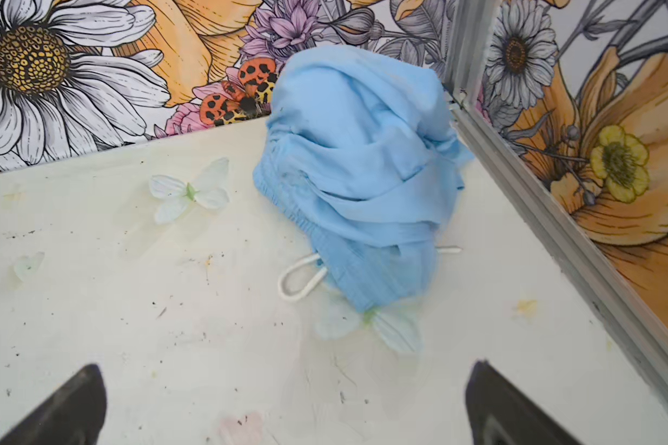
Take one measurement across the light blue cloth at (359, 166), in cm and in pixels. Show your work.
Real size ≈ 18.8 cm
Opposite edges: (328, 269), (393, 58)
Size in the image = √((393 - 328)² + (269 - 58)²) = 221 px
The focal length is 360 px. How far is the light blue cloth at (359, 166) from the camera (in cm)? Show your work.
Depth = focal length · real size / size in the image = 360 · 18.8 / 221 = 30.6 cm
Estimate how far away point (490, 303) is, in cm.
30.1
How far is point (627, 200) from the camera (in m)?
0.33
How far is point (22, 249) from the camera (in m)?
0.41
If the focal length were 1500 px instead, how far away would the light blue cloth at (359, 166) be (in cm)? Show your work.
Depth = focal length · real size / size in the image = 1500 · 18.8 / 221 = 127.6 cm
